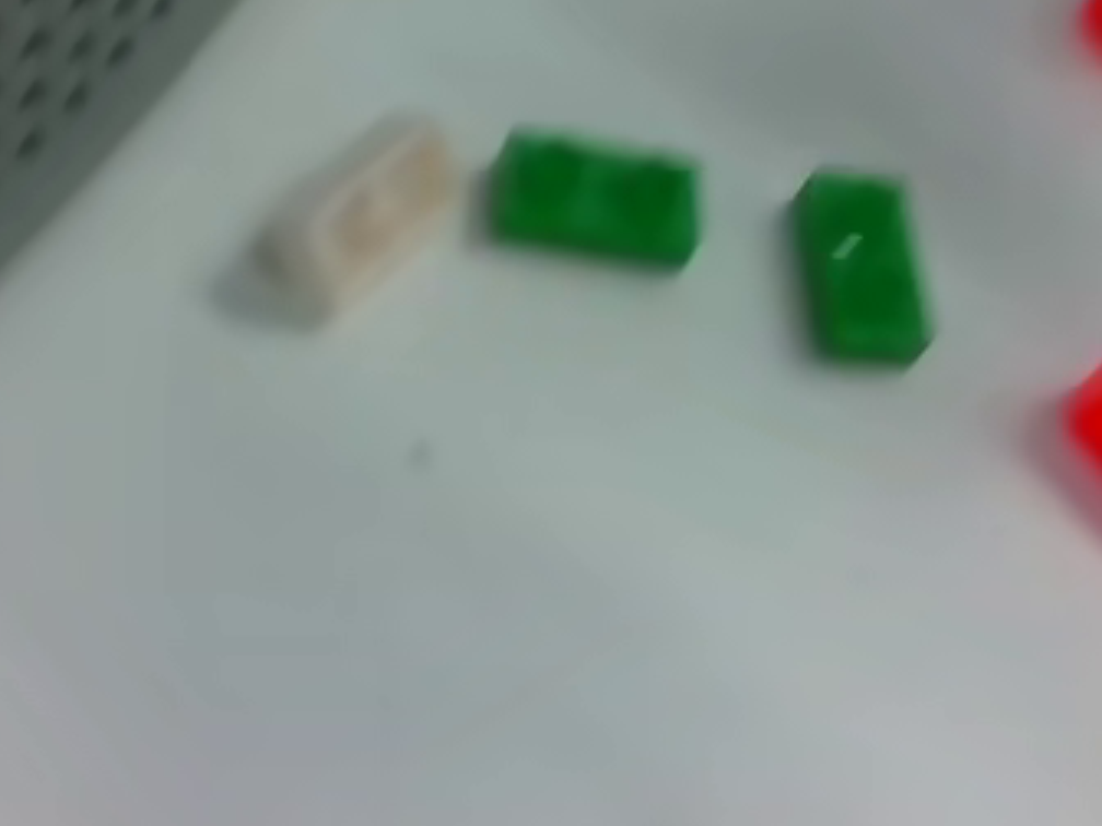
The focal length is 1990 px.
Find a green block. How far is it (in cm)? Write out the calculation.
Pixel: (572, 195)
Edges: (491, 182), (695, 215)
Span in pixels = sqrt((695 - 491)^2 + (215 - 182)^2) = 207 px
True span: about 3.2 cm
Depth = focal length * true span / span in pixels = 1990 * 3.2 / 207 = 30.8 cm
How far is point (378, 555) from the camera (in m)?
0.28
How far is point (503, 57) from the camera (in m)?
0.33
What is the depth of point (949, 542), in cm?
29.9
